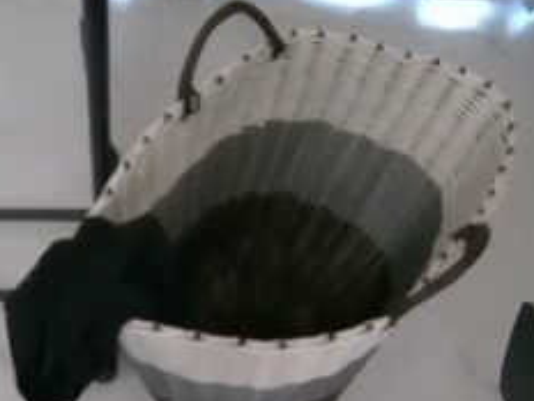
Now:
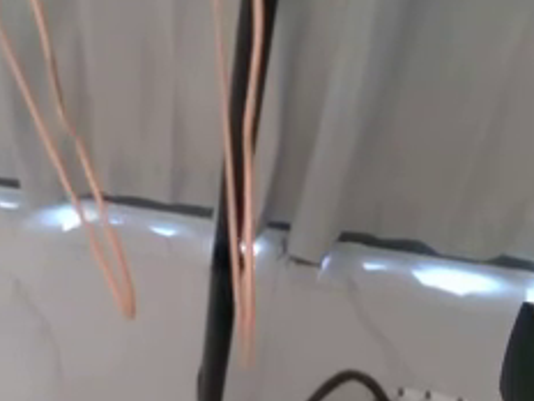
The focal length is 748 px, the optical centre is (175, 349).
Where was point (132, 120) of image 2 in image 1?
out of view
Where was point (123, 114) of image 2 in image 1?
out of view
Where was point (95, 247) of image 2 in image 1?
out of view
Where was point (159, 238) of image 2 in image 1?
out of view
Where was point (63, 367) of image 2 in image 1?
out of view
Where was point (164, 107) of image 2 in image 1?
out of view
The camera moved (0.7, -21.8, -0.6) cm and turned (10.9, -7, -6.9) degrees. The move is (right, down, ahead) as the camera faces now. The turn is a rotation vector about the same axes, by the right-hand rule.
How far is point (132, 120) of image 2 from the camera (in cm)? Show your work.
Same point in image 1: out of view, so can't triangulate
Estimated depth ≈ 139.9 cm
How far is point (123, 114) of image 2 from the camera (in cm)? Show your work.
Same point in image 1: out of view, so can't triangulate
Estimated depth ≈ 139.1 cm
